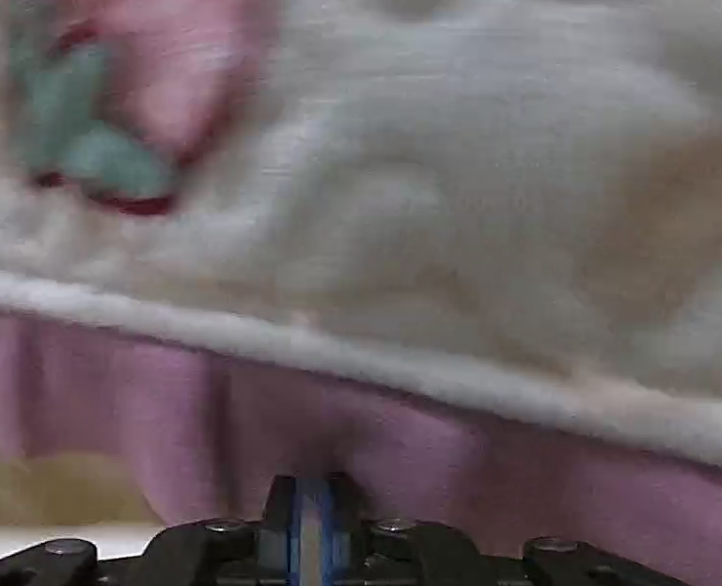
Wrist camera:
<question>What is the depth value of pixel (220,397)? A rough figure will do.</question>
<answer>150 mm.</answer>
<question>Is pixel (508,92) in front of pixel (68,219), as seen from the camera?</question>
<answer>Yes.</answer>
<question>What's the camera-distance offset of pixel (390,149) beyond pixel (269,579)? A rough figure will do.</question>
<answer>22 mm.</answer>
